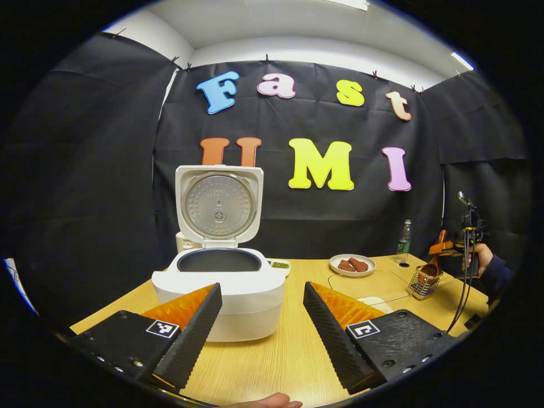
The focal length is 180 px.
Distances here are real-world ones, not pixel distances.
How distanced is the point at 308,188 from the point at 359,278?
1.710ft

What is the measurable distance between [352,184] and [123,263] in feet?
3.936

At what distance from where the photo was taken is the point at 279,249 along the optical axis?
2.804 ft

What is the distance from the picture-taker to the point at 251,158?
0.875 meters

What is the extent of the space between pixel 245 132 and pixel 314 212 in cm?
58.4

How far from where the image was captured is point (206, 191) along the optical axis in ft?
1.453

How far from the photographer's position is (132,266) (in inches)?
24.81

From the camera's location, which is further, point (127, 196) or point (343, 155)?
point (343, 155)

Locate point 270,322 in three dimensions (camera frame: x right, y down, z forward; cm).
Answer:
(-0.2, 22.5, 24.3)

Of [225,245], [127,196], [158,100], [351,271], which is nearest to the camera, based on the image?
[225,245]

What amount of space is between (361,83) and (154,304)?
155.5 cm

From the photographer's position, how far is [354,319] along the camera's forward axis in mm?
78

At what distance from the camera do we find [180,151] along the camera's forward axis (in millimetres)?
832

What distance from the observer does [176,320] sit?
7.4cm

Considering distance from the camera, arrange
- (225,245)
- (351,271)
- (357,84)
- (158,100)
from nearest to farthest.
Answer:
(225,245), (351,271), (158,100), (357,84)

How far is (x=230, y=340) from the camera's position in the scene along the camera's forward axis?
0.219 m

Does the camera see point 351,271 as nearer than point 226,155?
Yes

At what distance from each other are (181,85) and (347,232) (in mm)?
1398

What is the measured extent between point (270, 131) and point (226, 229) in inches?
25.61

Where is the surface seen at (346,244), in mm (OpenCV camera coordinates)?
(376, 230, 837)

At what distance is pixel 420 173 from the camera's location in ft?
2.430

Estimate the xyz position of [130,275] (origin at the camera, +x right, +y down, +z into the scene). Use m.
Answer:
(-0.679, 0.384, 0.604)
